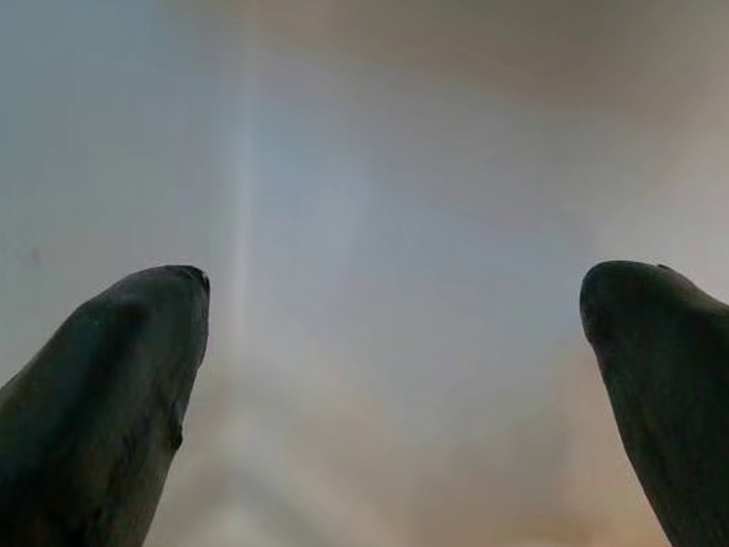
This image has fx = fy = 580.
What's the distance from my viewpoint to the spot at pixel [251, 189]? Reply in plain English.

Looks like 17.9 cm.

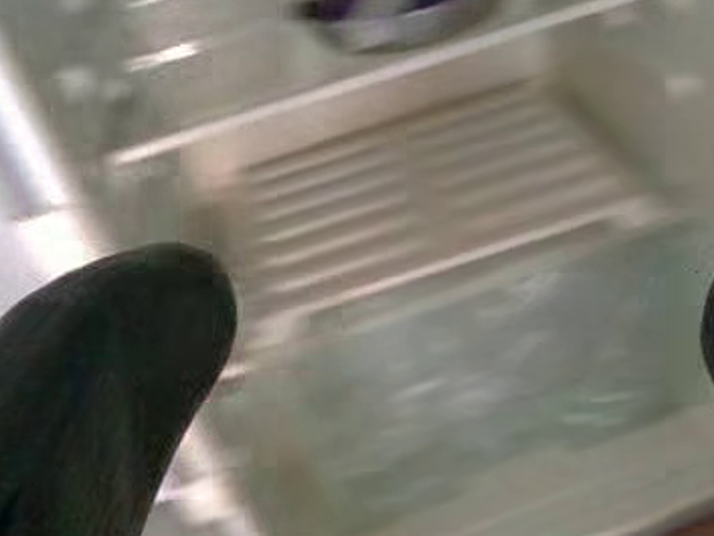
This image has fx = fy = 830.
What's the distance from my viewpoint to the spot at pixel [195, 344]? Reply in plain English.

Looks like 9.6 cm.

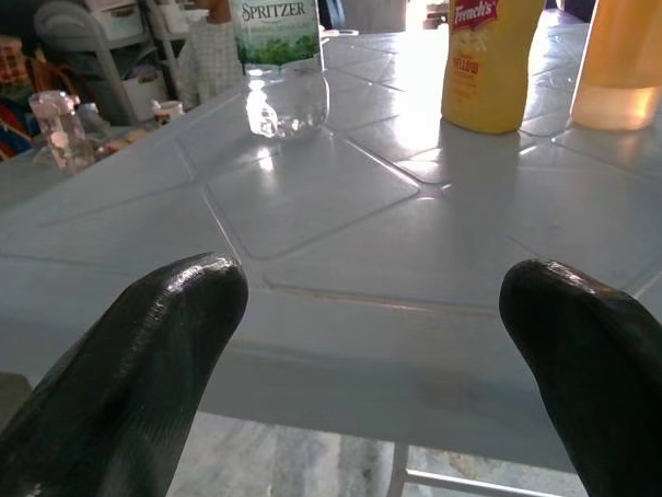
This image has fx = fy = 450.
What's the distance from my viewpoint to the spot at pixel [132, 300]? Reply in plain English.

Looks like 7.2 cm.

